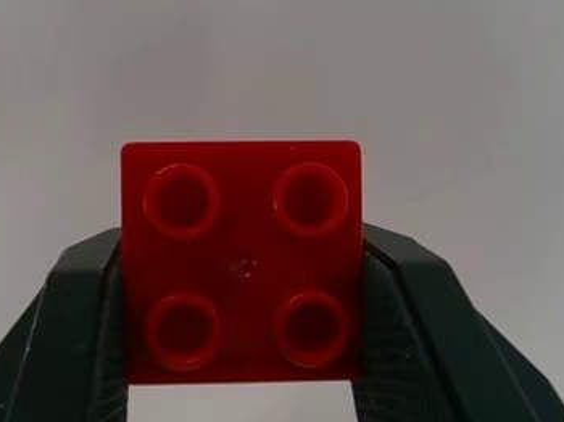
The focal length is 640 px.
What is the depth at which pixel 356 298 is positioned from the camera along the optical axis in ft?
0.28

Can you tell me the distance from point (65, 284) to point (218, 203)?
2.2cm

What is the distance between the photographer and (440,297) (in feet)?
0.24

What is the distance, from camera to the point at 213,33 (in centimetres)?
16.7

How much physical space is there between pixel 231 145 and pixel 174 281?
0.02m

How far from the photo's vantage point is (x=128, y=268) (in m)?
0.08

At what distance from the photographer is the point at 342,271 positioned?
85mm

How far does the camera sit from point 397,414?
73 mm

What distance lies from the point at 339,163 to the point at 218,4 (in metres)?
0.10

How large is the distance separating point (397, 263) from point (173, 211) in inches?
1.12

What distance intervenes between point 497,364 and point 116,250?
48 millimetres

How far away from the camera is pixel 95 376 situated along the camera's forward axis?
63mm

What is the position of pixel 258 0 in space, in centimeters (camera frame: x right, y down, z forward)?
(-0.6, -5.7, 17.0)

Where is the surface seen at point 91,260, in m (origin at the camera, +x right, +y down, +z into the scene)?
(-0.024, 0.006, 0.078)

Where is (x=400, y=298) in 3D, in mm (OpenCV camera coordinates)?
(13, 10, 74)

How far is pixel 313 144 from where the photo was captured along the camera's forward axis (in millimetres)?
84

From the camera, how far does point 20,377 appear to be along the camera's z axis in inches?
2.42
